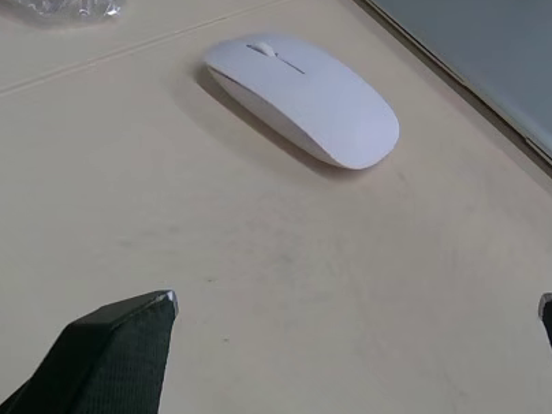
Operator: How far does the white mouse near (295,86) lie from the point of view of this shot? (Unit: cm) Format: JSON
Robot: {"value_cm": 27.2}
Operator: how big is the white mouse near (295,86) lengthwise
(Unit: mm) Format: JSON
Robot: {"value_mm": 107}
